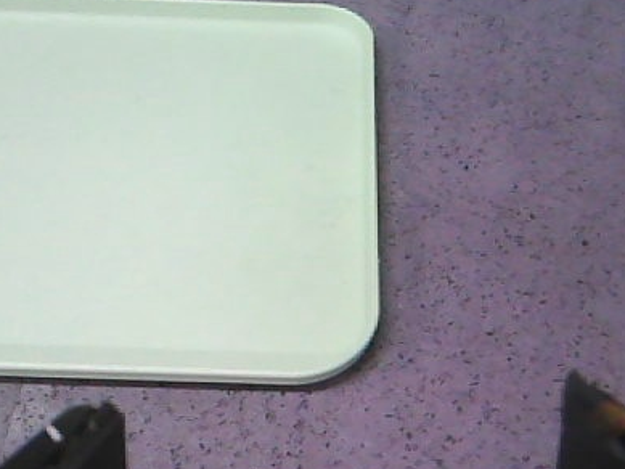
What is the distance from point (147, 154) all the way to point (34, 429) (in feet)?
0.495

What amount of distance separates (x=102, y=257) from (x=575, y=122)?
25.1 cm

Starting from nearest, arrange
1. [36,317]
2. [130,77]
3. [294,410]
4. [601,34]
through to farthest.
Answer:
[294,410] < [36,317] < [130,77] < [601,34]

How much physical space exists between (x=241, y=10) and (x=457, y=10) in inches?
5.25

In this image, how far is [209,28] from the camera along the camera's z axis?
47.3 cm

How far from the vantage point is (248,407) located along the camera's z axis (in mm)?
301

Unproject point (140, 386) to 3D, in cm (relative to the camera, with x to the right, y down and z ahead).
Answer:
(-6.7, 5.9, 30.8)

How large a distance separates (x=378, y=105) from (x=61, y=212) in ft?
0.569

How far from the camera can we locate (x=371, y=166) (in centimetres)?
38.3

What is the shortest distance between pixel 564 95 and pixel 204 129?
0.645ft

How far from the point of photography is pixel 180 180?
383 mm

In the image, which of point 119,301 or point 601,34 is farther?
point 601,34

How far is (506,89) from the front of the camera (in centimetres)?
43.8

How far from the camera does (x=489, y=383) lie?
309mm

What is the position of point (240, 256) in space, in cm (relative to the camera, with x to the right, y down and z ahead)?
(-3.2, 1.0, 35.1)

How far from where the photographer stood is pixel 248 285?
0.339 meters

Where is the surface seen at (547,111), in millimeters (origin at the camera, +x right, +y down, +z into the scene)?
(126, -66, 424)

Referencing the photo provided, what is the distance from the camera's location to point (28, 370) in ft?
1.009

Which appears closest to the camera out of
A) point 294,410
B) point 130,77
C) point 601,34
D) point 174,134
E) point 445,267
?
point 294,410

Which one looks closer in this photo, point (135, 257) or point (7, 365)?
point (7, 365)

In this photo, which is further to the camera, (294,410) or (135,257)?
(135,257)

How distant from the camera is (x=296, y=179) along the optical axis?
1.261ft

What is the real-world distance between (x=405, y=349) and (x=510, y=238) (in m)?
0.080
